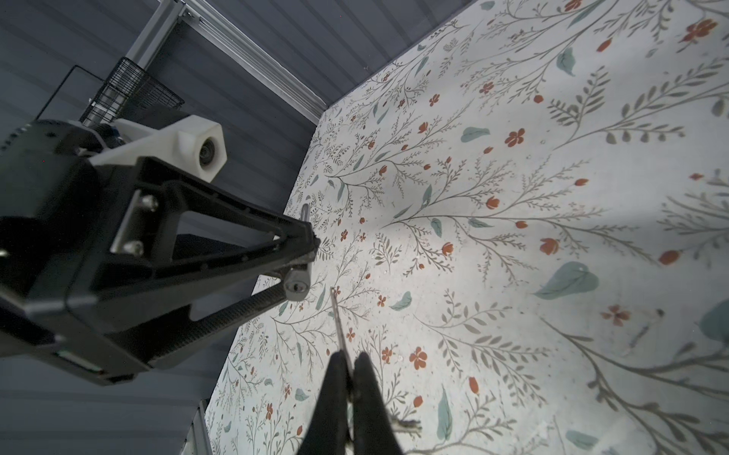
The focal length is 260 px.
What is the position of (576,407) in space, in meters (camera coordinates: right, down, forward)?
(0.122, 0.094, 0.139)

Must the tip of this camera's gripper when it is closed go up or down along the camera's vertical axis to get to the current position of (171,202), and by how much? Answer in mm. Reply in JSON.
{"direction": "up", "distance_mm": 58}

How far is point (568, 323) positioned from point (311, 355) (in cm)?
27.3

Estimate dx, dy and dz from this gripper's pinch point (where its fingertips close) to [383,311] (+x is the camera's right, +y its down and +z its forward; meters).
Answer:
(0.034, 0.037, 0.172)

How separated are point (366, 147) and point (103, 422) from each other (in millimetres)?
675

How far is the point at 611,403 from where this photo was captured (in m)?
0.130

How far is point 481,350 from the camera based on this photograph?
0.184 m

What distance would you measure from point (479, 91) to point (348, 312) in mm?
280

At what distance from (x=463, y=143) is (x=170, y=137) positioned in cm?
25.8

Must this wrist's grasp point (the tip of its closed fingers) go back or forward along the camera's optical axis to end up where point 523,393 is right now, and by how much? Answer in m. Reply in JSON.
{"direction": "forward", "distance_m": 0.063}

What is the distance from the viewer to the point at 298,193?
0.596 meters

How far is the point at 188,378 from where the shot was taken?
0.552 meters

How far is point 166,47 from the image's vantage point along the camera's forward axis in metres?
0.541

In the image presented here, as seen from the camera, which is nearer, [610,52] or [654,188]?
[654,188]

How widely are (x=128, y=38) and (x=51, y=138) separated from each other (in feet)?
2.009

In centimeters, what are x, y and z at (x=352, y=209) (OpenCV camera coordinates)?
(0.2, -1.8, 38.9)

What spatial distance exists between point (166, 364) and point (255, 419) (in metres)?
0.328

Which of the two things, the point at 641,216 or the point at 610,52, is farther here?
the point at 610,52

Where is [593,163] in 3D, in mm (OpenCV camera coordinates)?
(166, -37, 176)

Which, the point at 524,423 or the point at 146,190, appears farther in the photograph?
the point at 524,423

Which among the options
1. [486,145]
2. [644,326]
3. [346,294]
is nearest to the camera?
[644,326]

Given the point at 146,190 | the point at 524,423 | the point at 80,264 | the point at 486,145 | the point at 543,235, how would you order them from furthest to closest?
1. the point at 486,145
2. the point at 543,235
3. the point at 524,423
4. the point at 146,190
5. the point at 80,264

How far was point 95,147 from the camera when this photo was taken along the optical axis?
0.147m

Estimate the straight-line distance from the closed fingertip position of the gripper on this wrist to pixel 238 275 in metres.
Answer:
0.054

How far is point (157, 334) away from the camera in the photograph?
0.392ft

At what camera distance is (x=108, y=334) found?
0.088m

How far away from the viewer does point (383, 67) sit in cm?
50.9
